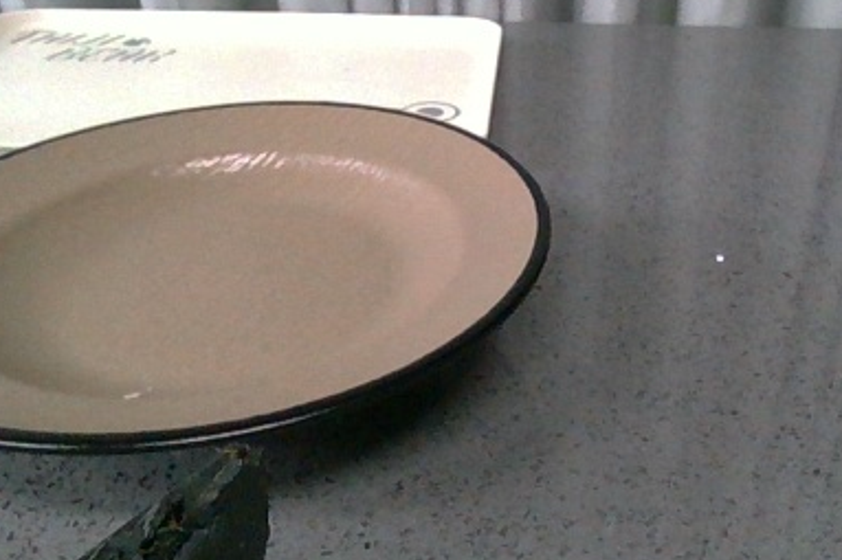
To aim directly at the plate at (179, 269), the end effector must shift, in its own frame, down.
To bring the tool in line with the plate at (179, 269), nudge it left.
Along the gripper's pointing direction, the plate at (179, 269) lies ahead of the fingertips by 8 in.
